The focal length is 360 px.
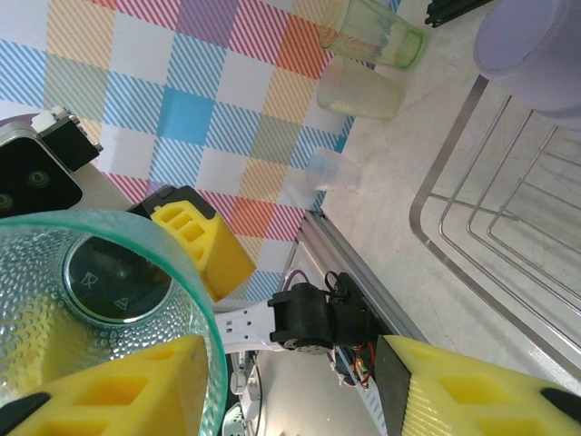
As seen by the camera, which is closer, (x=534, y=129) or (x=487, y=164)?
(x=534, y=129)

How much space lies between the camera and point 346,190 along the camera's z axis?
2.059 ft

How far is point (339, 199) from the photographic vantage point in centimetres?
67.7

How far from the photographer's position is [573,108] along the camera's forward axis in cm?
23.5

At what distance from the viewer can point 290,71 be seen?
65.0 cm

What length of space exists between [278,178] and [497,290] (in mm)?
471

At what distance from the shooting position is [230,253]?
6.20 inches

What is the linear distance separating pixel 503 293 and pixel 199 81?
546 millimetres

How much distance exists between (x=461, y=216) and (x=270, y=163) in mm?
400

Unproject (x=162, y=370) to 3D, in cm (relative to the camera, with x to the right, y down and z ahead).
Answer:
(-2.5, 3.0, 7.1)

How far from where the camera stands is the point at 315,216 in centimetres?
76.7

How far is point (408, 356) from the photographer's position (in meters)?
0.08

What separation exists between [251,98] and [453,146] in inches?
14.43

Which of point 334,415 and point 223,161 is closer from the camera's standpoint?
point 334,415

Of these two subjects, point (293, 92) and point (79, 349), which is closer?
point (79, 349)

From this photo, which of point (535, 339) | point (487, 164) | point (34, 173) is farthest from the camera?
point (487, 164)

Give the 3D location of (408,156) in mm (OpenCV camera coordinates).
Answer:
(178, -91, 516)

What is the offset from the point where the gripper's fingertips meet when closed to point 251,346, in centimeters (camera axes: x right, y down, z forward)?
(-4.7, 13.5, 38.3)

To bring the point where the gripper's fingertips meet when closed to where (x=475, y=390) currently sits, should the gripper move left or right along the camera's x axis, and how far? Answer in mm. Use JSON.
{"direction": "right", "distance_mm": 36}

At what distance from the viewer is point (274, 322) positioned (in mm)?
470

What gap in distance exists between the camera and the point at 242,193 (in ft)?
2.40

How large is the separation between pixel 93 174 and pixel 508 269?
1.225 feet

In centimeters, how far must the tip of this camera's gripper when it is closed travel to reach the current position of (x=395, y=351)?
2.7

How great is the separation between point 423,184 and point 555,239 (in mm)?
184

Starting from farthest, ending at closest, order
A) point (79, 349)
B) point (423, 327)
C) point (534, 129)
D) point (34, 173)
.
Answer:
point (423, 327)
point (534, 129)
point (34, 173)
point (79, 349)

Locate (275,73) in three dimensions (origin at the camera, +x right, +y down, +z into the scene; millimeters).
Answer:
(-19, -264, 644)

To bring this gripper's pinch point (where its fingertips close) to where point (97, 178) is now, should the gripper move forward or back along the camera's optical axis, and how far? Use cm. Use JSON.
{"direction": "forward", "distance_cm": 10.6}
